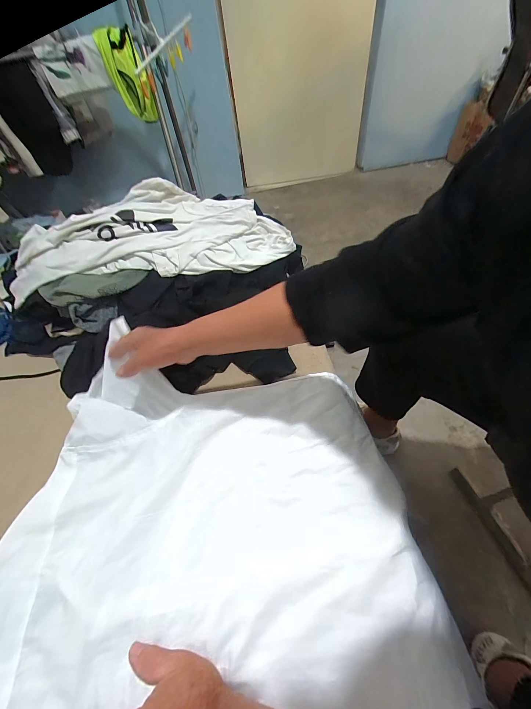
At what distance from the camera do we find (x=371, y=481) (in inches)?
15.93

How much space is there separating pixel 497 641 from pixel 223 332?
744 mm

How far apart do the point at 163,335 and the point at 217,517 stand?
10.80 inches

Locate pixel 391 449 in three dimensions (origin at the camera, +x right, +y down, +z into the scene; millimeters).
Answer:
(345, 260, 740)

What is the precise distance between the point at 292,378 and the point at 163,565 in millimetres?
342

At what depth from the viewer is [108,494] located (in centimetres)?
41.3

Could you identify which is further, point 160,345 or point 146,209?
point 146,209

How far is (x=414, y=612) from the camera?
0.31 m

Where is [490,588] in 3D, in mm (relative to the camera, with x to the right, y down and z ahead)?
(485, 503, 583)

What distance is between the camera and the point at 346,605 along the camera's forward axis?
315 mm

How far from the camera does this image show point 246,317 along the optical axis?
0.38 m

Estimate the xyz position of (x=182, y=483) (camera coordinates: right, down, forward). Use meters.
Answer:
(-0.127, 0.197, 0.414)

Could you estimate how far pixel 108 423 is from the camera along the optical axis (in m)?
0.46

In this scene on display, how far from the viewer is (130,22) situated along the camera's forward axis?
2.940 ft

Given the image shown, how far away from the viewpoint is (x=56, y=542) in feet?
1.23

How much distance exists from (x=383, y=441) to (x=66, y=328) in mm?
819

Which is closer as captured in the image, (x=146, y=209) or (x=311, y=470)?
(x=311, y=470)

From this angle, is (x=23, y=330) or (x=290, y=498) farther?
(x=23, y=330)

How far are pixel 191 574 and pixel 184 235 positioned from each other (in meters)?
0.62

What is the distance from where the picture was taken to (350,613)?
0.31 m

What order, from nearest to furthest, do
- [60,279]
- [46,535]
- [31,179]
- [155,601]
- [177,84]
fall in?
1. [155,601]
2. [46,535]
3. [60,279]
4. [177,84]
5. [31,179]

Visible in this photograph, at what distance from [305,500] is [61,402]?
496mm

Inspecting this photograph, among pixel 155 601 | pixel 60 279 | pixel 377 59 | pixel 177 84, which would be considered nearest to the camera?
pixel 155 601
